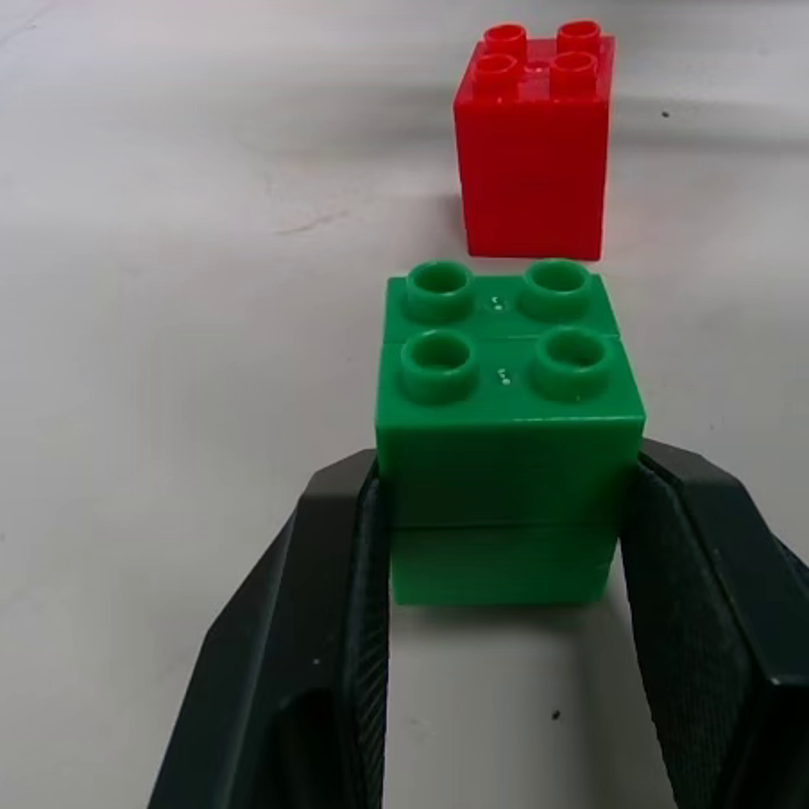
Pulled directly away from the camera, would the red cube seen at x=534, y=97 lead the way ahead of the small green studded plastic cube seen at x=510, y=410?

yes

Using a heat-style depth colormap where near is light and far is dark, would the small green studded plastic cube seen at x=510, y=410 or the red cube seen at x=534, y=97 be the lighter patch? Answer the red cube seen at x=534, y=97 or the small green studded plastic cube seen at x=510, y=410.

the small green studded plastic cube

